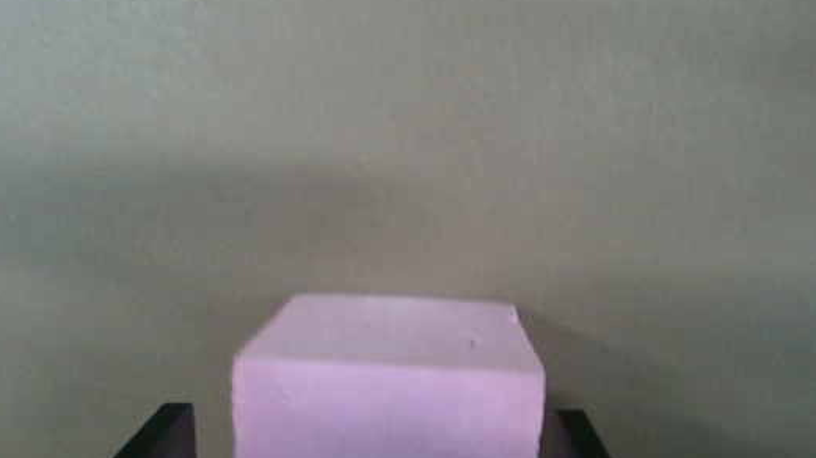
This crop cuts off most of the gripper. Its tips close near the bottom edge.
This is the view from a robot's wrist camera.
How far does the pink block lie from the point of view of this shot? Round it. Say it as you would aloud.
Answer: Twelve centimetres.
